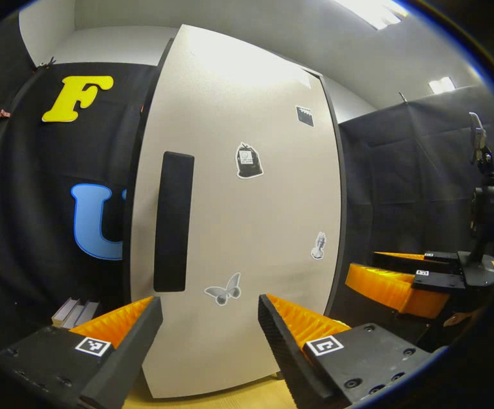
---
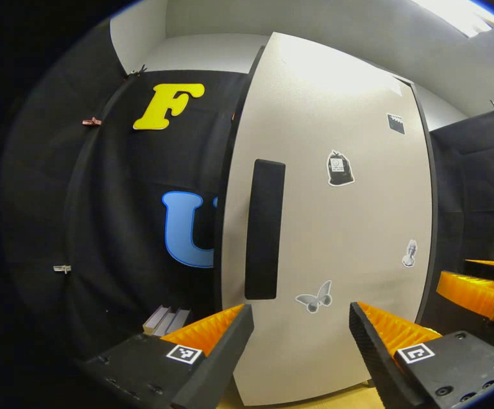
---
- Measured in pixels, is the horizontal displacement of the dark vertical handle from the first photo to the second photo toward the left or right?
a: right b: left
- a: right
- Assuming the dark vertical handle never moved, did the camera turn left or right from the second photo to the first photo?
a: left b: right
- b: right
